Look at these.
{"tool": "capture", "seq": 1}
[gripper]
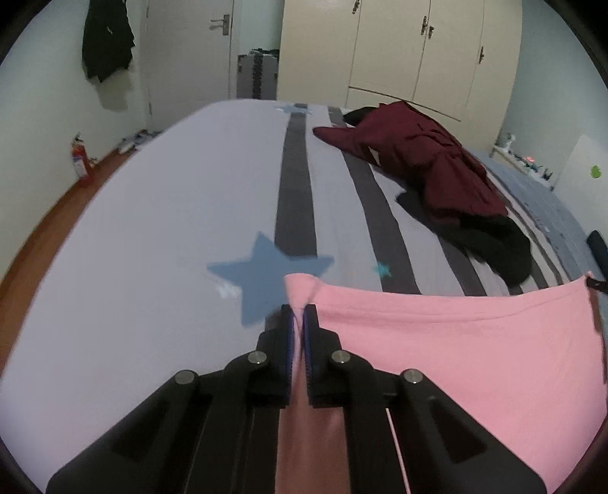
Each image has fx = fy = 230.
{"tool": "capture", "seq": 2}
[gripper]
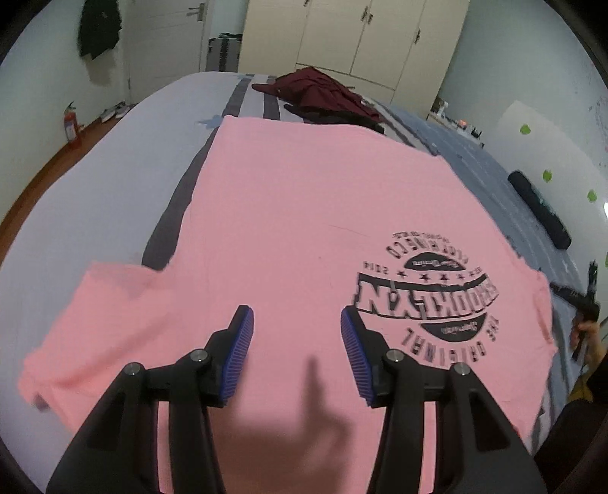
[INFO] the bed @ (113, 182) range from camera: 10in
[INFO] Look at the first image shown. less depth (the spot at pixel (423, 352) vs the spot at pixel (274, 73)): the spot at pixel (423, 352)
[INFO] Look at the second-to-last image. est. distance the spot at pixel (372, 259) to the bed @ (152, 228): 9in
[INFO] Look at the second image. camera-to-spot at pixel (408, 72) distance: 49in
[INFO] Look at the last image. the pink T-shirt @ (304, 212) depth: 11in
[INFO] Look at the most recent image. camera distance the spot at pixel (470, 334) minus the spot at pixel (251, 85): -18in
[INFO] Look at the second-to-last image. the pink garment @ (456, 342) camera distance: 6in
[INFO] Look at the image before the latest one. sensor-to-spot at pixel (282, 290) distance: 7in
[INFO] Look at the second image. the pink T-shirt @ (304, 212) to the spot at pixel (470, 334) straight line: 10in
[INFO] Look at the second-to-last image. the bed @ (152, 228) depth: 9in
